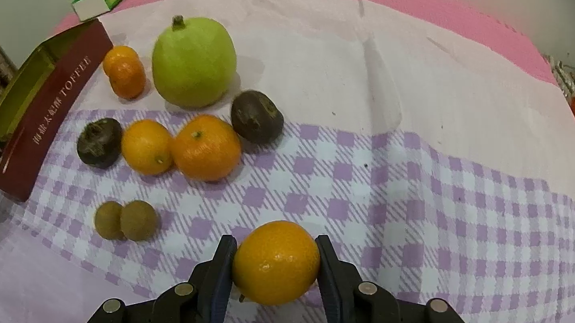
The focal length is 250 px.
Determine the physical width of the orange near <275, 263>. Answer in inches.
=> Roughly 1.5 inches.
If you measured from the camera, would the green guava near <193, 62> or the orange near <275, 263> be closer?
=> The orange is in front.
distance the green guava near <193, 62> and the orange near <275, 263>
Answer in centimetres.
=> I'd say 12.8 centimetres.
